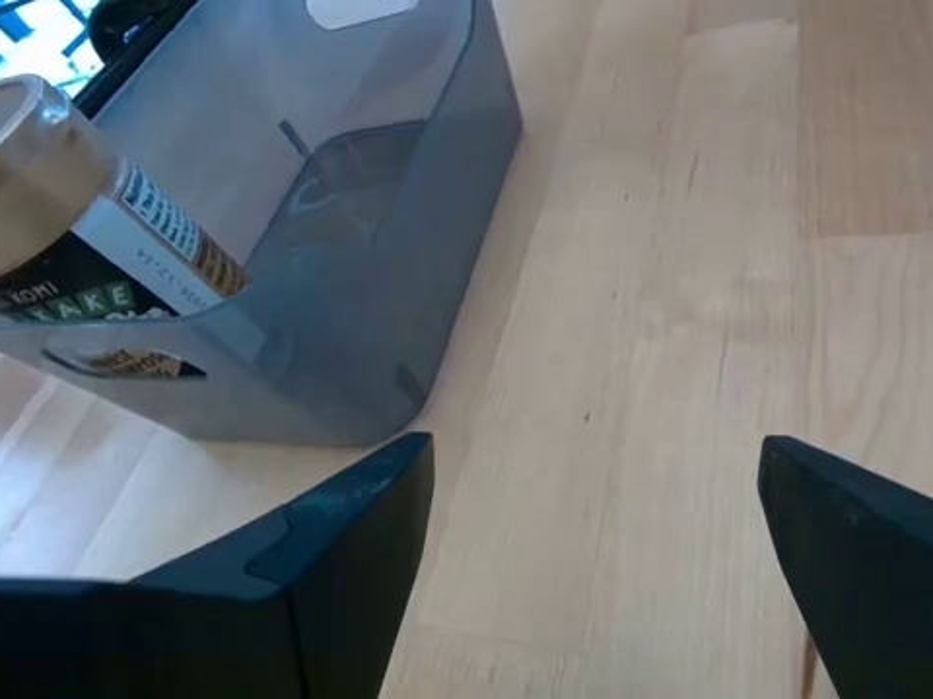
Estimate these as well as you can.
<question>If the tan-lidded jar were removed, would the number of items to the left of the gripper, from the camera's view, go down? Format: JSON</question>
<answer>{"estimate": "yes"}</answer>
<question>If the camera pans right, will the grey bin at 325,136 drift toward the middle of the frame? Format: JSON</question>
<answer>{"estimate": "no"}</answer>
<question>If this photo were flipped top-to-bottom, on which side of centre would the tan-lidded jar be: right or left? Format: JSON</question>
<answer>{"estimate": "left"}</answer>
